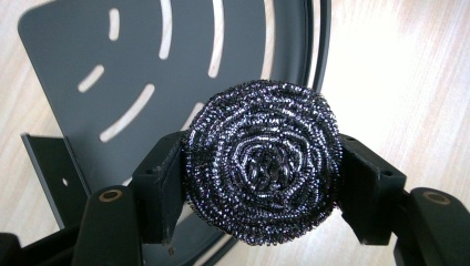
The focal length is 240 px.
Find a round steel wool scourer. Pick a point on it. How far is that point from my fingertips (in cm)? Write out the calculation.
Where the fingertips would meet: pixel (255, 149), depth: about 11.4 cm
Round steel wool scourer: pixel (262, 145), depth: about 8.1 cm
Ahead = object depth - fingertip depth = 8.1 - 11.4 = -3.3 cm
Right of the fingertips: about 0.0 cm
Down from the fingertips: about -0.3 cm
Distance = sqrt(ahead^2 + right^2 + down^2) = sqrt((-3.3)^2 + 0.0^2 + (-0.3)^2) = 3.3 cm
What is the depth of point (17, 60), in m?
0.18
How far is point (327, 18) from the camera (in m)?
0.19
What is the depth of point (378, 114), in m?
0.19
